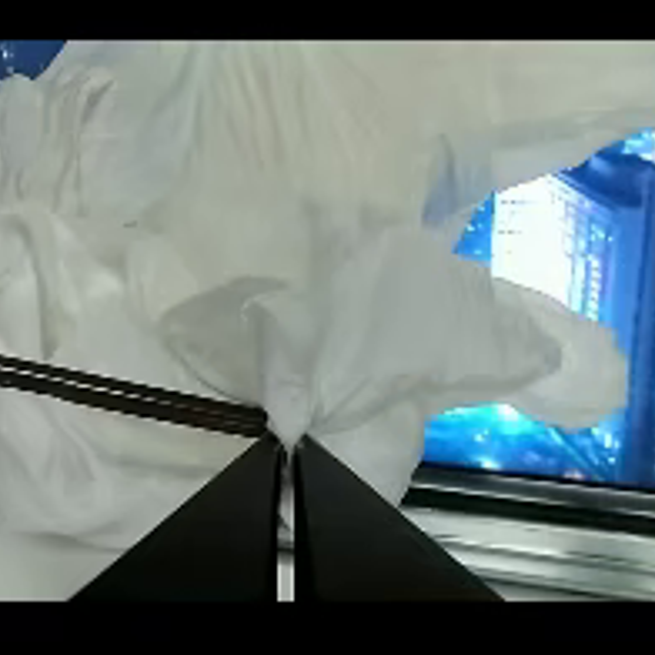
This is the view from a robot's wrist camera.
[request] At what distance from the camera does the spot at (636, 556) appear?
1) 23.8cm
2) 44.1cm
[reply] 2)
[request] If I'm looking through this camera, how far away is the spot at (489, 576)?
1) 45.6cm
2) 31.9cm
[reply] 1)
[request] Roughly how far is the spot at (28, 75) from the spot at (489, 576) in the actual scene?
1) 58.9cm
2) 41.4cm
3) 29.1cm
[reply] 2)
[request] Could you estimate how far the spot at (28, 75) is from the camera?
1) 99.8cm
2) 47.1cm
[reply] 2)
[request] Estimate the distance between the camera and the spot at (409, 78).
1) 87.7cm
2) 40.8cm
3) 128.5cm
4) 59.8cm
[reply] 2)
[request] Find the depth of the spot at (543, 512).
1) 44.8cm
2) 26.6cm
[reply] 1)
